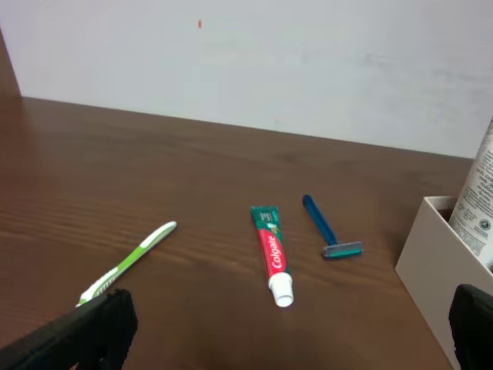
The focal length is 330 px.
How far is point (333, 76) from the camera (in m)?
0.558
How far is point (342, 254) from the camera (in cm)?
34.7
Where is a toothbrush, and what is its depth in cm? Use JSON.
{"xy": [164, 230], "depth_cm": 35.1}
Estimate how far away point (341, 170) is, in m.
0.523
